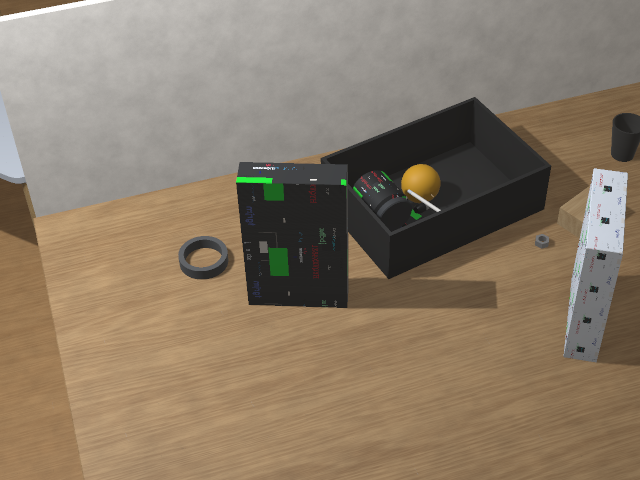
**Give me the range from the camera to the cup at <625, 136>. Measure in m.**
2.35m.

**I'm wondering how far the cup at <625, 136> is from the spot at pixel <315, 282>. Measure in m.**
0.76m.

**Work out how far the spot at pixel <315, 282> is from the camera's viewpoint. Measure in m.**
2.08m.

